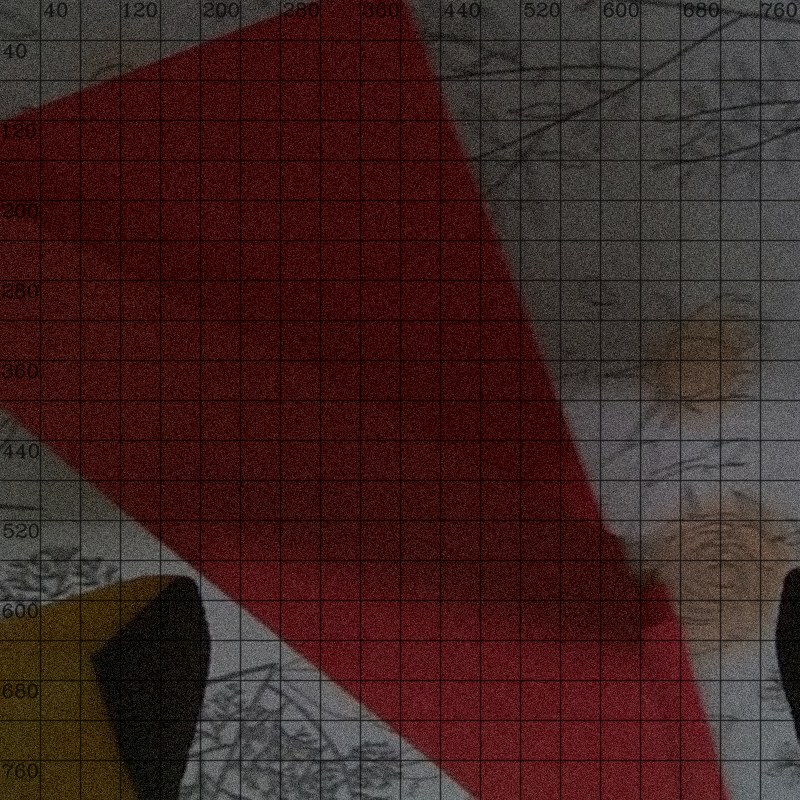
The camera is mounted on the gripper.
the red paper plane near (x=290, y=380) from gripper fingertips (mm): 39
